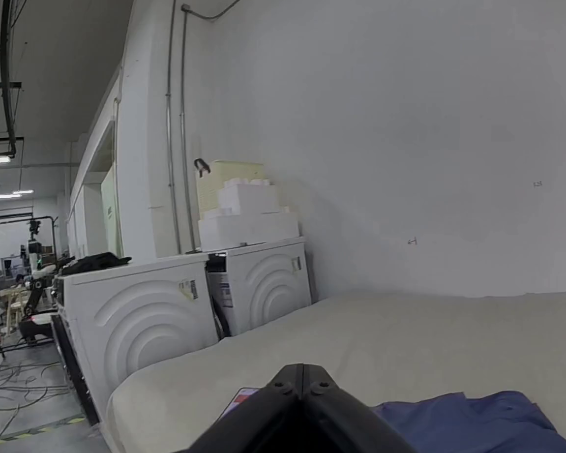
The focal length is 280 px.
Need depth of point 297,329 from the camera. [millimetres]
Approximately 984 mm
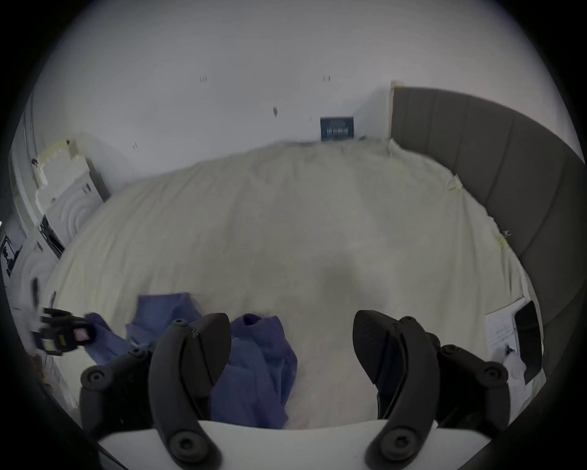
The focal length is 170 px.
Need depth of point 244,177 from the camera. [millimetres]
Approximately 518 mm
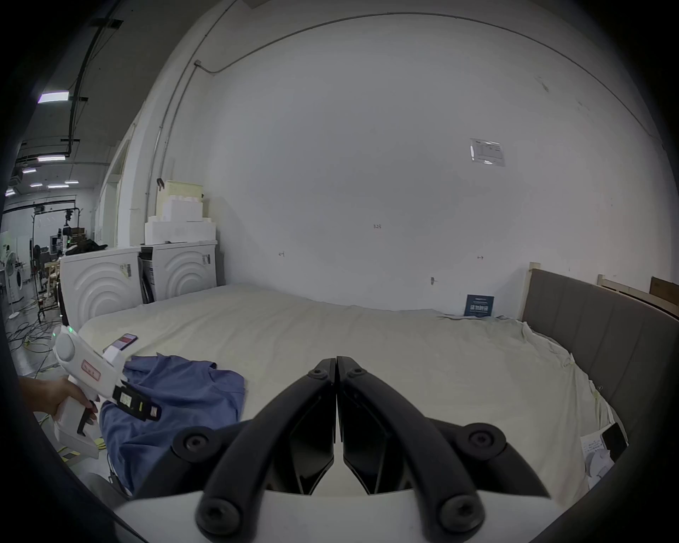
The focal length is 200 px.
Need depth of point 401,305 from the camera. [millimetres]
Approximately 1137 mm
